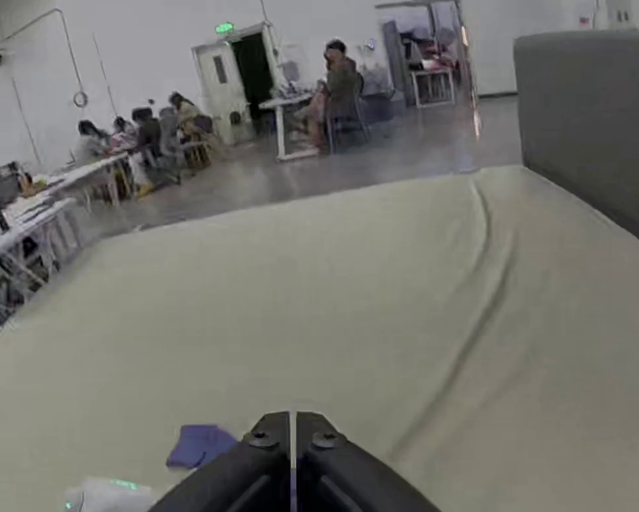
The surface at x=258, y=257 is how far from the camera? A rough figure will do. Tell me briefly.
Around 1076 millimeters.

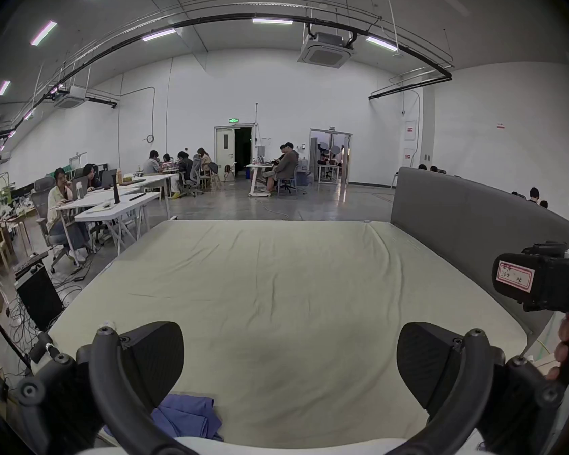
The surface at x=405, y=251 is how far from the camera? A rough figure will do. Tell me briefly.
Around 1030 millimeters.

